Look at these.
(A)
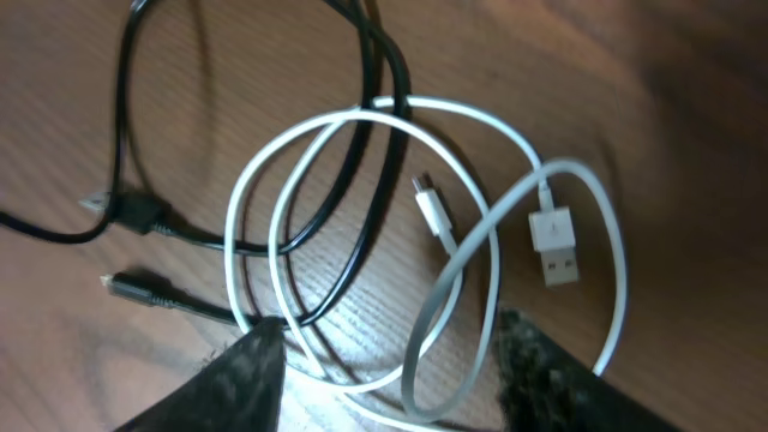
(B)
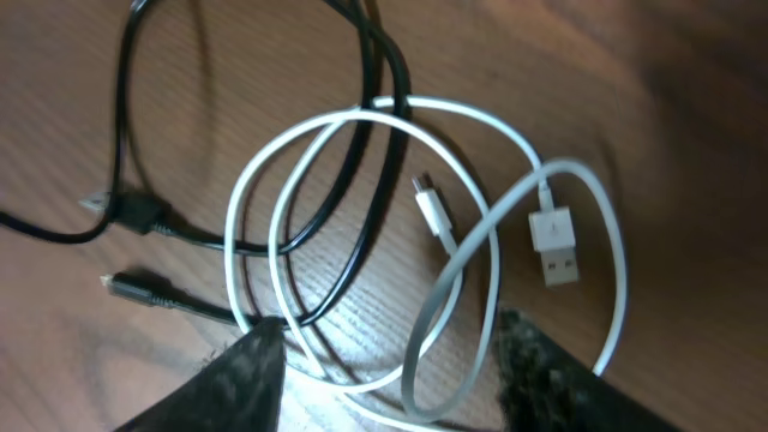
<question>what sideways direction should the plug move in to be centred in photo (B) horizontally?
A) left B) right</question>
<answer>A) left</answer>
